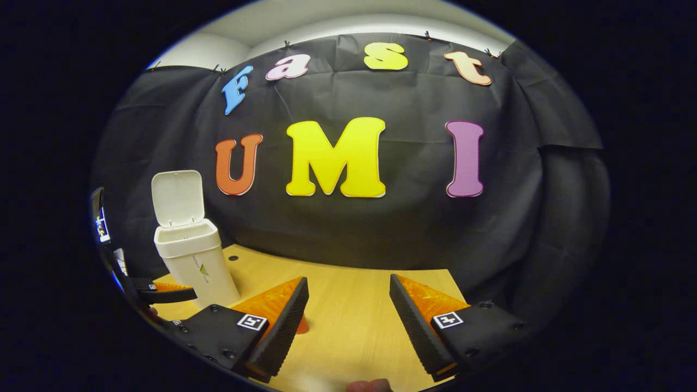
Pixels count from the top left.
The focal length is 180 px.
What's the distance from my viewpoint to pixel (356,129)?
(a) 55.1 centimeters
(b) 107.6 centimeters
(a)
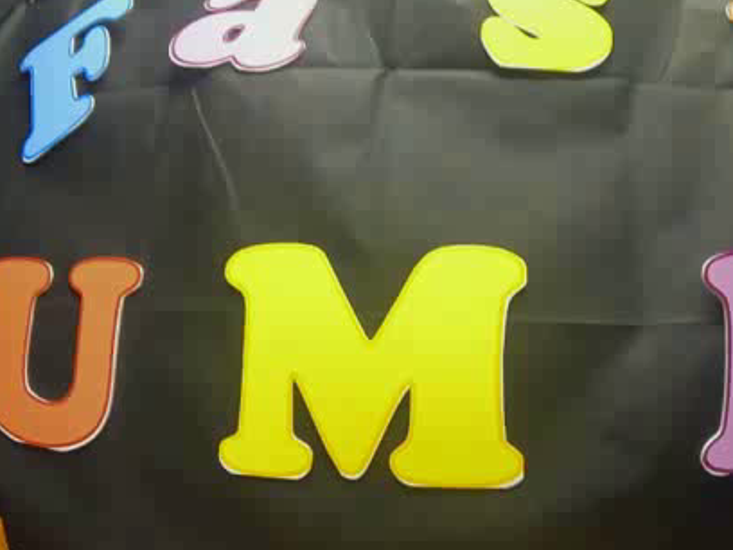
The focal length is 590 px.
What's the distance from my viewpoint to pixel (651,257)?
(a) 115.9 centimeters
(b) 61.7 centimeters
(b)
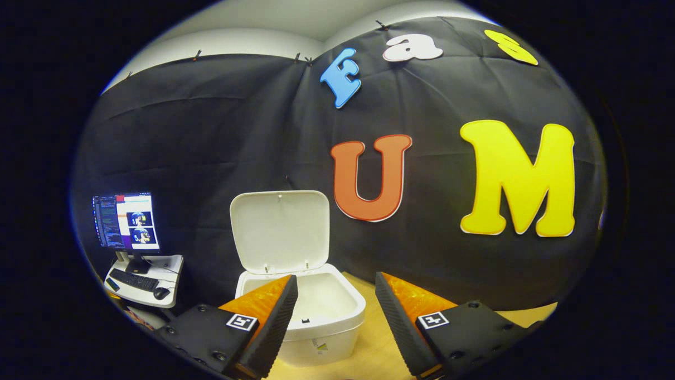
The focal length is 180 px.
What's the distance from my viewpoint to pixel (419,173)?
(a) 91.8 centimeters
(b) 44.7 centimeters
(b)
